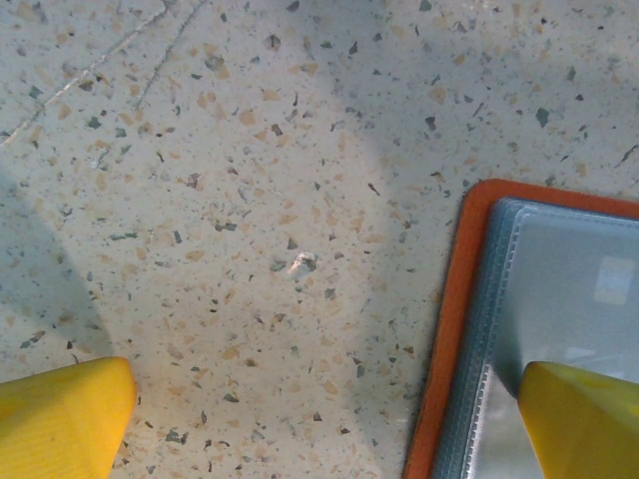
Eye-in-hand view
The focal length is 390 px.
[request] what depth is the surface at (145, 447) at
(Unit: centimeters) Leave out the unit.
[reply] 10.0
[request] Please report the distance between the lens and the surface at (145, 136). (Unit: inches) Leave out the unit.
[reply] 3.5
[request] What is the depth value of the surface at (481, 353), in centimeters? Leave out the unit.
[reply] 9.5
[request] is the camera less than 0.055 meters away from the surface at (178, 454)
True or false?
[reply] False.
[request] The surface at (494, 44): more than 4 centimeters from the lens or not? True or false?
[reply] True.
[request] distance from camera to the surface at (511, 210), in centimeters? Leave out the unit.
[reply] 9.1
